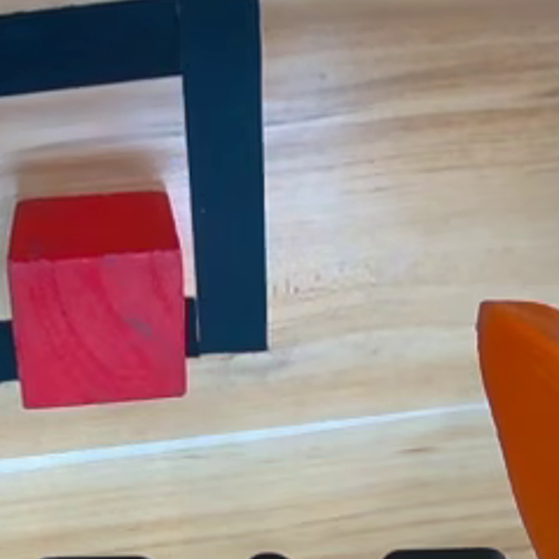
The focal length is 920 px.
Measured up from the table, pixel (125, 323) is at 4.0 cm.
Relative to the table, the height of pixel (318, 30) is 0.0 cm.
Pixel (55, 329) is 4.1 cm above the table.
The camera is 22.9 cm above the table.
